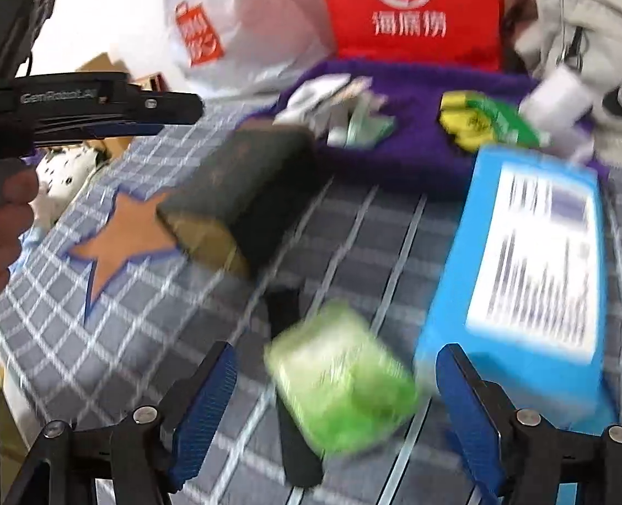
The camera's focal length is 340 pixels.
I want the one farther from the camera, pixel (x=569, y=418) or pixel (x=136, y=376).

Farther: pixel (x=136, y=376)

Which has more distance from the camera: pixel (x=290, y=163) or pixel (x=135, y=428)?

That's pixel (x=290, y=163).

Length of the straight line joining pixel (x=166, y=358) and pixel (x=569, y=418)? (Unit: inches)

Roughly 9.8 inches in a straight line.

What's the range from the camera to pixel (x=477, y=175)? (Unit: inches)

It's 7.4 inches away.

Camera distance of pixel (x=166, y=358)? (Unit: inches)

8.6 inches.

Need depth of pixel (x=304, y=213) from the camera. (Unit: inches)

11.1 inches or so.

